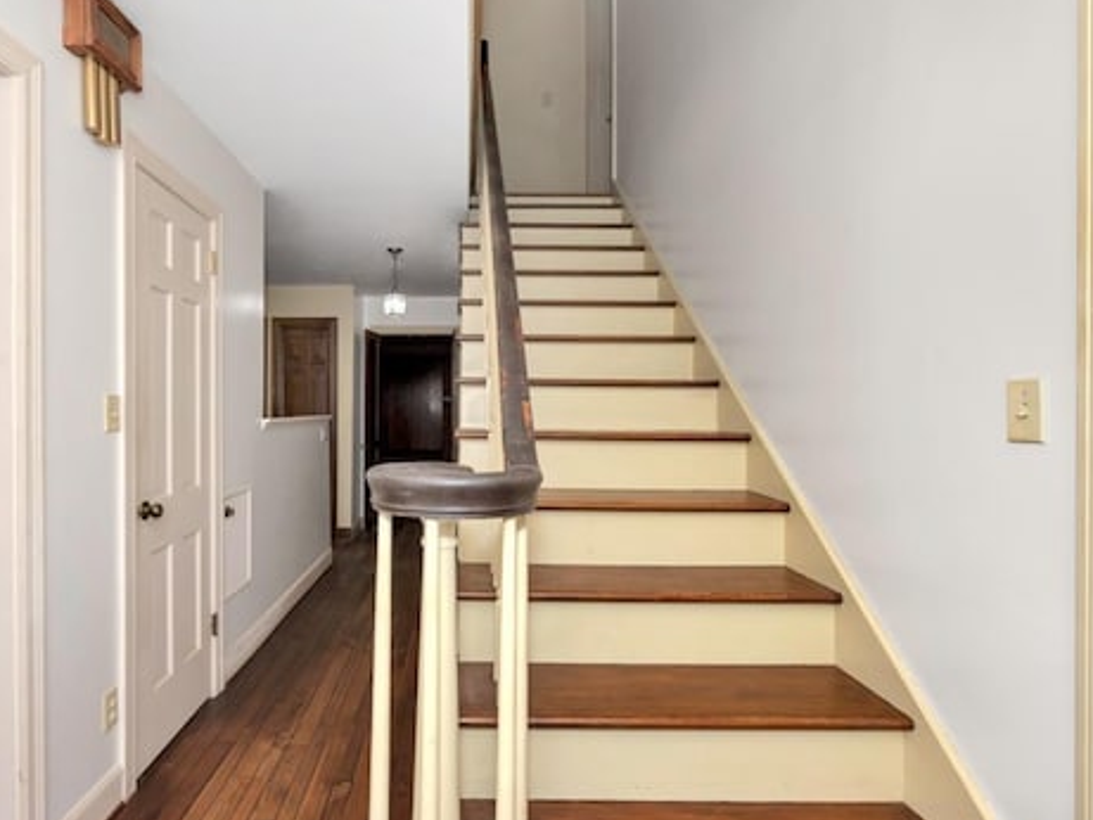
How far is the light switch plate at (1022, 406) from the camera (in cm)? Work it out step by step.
Edge pixels: (1023, 378), (1025, 443)
Physical span ≈ 10.5 cm
Span in the image = sqrt((1025 - 1023)^2 + (443 - 378)^2) = 65 px
Focal length ≈ 690 px
Depth = focal length * physical span / span in the image = 690 * 10.5 / 65 = 111.5 cm
